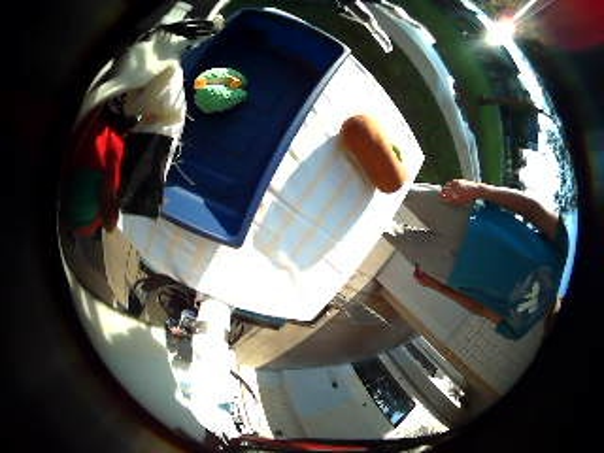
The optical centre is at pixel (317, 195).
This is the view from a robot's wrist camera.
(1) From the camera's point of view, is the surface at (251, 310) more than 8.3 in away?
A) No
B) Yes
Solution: B
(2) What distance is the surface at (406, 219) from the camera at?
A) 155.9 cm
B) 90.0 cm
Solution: A
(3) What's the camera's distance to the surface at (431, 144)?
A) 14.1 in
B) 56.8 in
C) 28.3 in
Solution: B
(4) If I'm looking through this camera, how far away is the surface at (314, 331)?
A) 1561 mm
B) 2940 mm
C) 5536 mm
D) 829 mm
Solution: A
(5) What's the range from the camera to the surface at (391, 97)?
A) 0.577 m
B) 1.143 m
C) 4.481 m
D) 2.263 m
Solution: B
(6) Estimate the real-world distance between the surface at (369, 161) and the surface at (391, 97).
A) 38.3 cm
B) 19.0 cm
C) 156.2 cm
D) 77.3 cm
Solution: C
